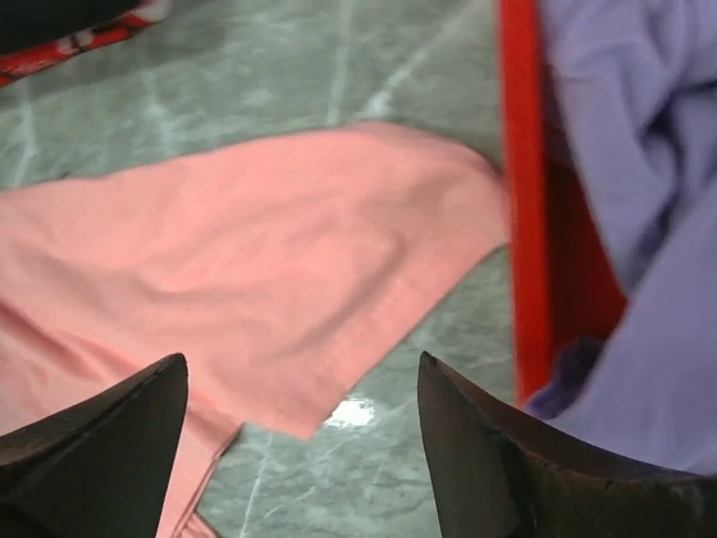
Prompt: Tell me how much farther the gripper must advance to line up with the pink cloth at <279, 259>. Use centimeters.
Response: 14.9

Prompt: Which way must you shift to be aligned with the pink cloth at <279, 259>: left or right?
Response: left

